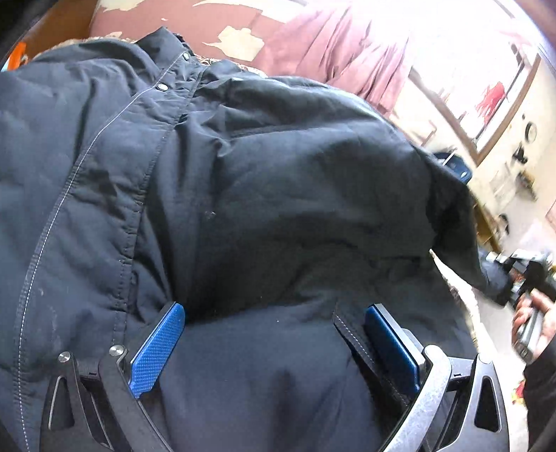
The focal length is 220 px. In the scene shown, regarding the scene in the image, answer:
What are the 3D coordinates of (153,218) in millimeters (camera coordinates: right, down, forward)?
(-71, -5, 110)

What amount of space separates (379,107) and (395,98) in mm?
112

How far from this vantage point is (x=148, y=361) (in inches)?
2.38

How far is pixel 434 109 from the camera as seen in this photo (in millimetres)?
857

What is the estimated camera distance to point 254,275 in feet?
0.388

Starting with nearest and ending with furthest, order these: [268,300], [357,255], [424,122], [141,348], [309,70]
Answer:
[141,348] < [268,300] < [357,255] < [309,70] < [424,122]

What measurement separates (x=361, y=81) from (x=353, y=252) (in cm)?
97.7

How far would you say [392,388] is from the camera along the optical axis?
0.203 feet

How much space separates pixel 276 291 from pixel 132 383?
0.087 metres

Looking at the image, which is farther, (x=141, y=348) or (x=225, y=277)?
(x=225, y=277)

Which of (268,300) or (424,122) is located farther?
(424,122)

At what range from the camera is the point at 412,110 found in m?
0.882

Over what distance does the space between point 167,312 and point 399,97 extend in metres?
1.233

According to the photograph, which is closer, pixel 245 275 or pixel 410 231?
pixel 245 275

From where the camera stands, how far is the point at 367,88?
786 millimetres

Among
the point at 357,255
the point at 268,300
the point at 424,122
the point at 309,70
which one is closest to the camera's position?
the point at 268,300

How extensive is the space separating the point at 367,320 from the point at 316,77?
1005 mm

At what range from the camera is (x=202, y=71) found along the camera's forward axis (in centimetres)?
23.4

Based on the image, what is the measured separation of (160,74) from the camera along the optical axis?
0.611 feet

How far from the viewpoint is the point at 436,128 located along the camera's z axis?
3.052 feet

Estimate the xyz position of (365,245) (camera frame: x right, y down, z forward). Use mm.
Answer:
(60, 13, 141)

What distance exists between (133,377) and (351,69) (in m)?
1.085

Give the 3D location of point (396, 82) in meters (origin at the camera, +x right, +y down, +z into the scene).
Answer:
(0.560, -0.697, 0.752)
